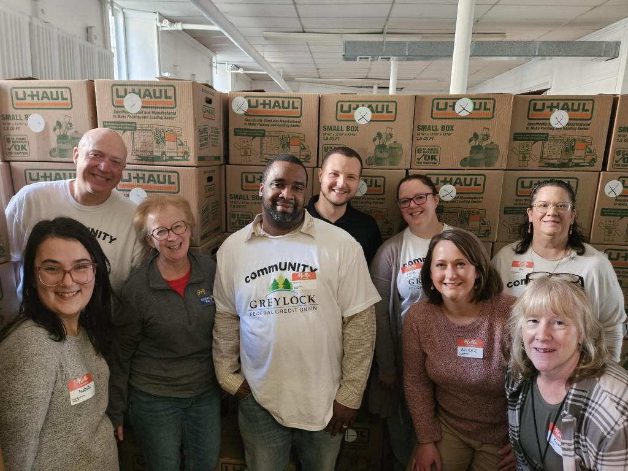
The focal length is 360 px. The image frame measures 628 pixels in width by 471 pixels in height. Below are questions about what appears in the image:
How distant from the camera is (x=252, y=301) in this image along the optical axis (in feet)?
4.24

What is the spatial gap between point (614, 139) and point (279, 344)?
195cm

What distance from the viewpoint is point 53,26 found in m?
3.39

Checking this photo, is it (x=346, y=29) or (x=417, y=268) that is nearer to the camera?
(x=417, y=268)

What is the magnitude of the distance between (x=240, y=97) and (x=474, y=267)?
4.67 ft

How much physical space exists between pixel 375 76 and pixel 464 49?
557cm

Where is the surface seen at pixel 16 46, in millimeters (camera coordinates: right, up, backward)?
(-2477, 1569, -3000)

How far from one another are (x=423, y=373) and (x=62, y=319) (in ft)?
4.13

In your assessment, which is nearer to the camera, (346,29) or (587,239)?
(587,239)

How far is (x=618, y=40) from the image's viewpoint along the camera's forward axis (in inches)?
178

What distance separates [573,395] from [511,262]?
70 centimetres

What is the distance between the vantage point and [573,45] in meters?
4.64

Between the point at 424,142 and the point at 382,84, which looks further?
the point at 382,84

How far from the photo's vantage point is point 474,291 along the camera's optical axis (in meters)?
1.34

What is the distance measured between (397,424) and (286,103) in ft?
5.56

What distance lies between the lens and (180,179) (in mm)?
1729

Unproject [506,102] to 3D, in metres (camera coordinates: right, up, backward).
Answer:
(0.96, 0.67, -1.80)

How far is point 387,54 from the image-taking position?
4.75 meters

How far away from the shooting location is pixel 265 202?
132 centimetres

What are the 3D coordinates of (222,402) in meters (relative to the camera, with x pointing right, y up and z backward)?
(-0.46, -0.84, -1.82)

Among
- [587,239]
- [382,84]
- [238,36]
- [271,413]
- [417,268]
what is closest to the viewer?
[271,413]

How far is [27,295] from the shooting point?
1055 millimetres

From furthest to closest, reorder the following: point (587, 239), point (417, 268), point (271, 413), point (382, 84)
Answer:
point (382, 84) → point (587, 239) → point (417, 268) → point (271, 413)
